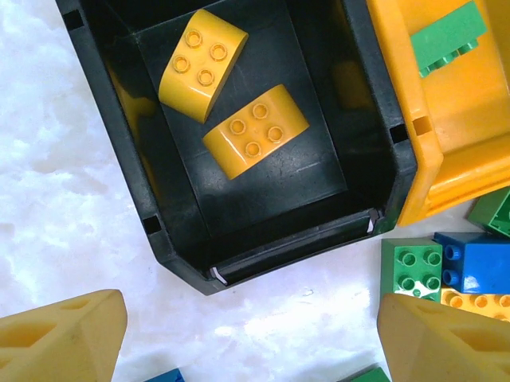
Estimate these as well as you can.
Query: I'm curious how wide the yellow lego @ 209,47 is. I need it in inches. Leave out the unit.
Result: 1.3
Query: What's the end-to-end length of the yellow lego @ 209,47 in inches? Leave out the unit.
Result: 2.3
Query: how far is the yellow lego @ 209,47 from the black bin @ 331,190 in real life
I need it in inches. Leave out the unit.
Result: 4.6
